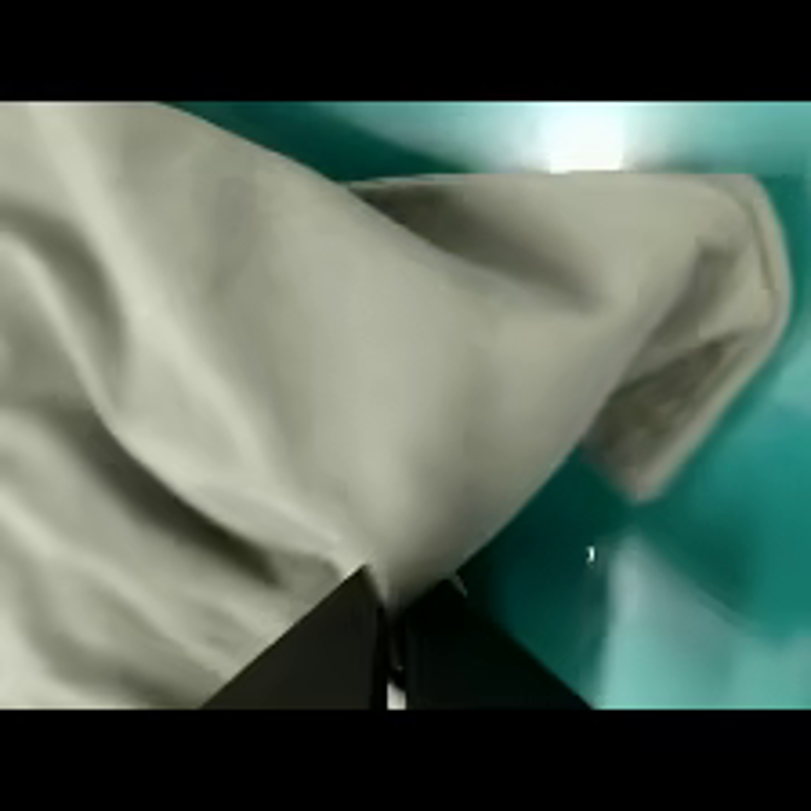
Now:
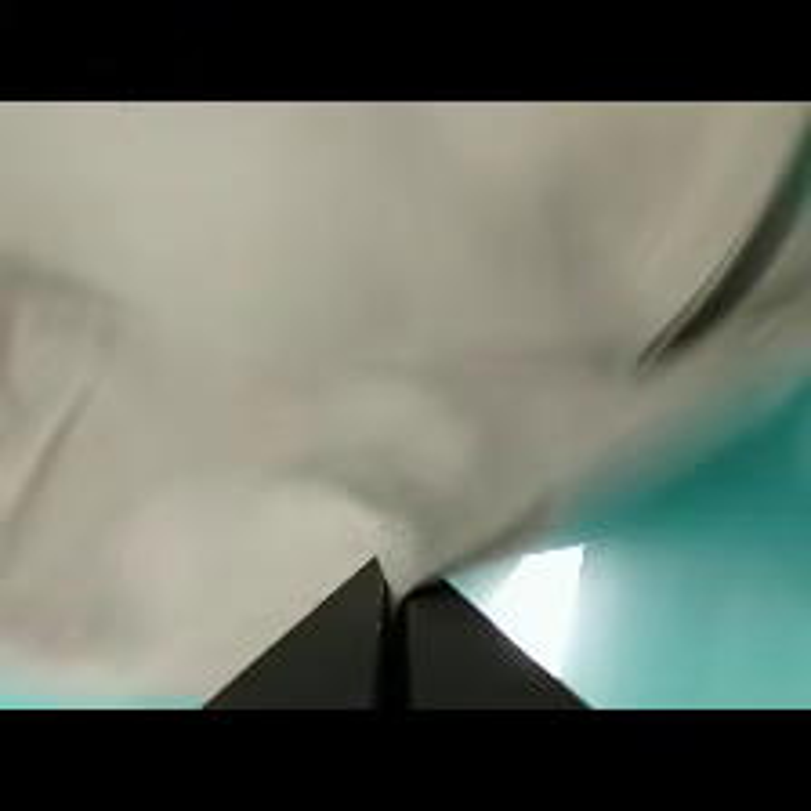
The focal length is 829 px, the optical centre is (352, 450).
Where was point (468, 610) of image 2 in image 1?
on the gripper
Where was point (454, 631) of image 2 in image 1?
on the gripper
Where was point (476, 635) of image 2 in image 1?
on the gripper
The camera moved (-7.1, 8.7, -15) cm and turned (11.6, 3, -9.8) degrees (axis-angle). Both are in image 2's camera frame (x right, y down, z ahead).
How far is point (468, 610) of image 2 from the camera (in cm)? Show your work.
Match in image 1: it moves with the camera, so can't triangulate
Depth by eye ~ 13.5 cm
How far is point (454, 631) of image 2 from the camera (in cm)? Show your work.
Match in image 1: it moves with the camera, so can't triangulate
Depth by eye ~ 12.7 cm
